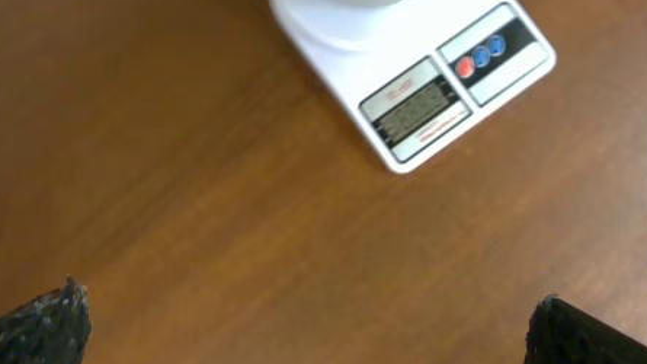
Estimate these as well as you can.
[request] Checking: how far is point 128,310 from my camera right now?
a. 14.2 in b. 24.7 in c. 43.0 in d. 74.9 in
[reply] a
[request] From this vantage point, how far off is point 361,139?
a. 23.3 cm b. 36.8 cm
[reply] b
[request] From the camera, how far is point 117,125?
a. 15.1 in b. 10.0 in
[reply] a
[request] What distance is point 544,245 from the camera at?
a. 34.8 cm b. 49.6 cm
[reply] a
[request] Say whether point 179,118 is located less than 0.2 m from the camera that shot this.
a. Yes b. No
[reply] b
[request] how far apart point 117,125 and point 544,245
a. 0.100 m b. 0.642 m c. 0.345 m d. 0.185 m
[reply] c
